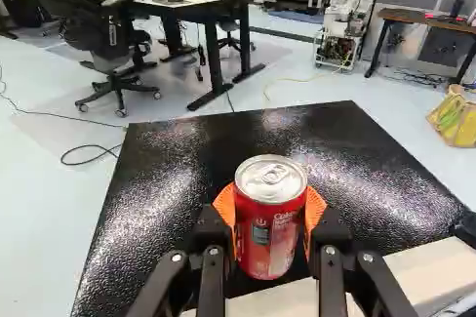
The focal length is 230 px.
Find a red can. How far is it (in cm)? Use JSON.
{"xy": [271, 181], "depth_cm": 13.3}
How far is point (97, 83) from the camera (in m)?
2.06
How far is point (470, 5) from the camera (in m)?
2.35
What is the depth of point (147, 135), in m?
0.40
